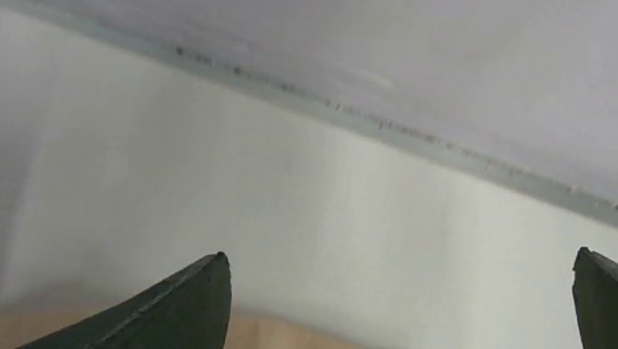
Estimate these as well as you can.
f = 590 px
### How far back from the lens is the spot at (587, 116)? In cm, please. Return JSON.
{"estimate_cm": 21.8}

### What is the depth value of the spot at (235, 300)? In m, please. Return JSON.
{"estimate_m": 0.203}

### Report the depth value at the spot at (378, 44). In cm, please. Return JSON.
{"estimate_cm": 19.8}

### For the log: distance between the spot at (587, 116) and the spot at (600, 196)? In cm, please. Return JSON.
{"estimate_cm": 8.5}

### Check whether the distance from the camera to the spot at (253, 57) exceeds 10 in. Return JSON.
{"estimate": false}

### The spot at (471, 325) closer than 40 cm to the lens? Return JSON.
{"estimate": true}

